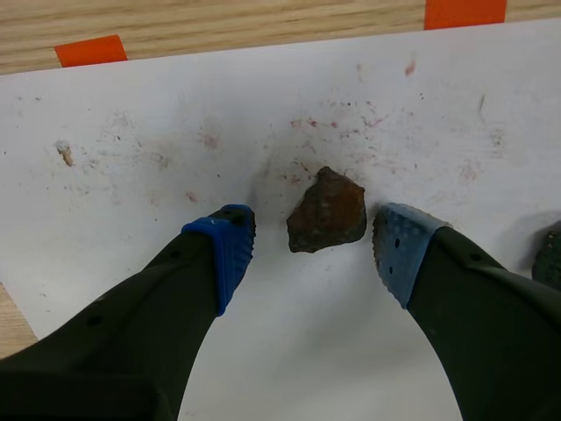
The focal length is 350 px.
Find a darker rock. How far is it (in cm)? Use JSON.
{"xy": [330, 217], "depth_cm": 10.3}
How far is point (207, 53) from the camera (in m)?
0.096
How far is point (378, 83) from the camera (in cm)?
9.8
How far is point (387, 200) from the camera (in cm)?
11.6
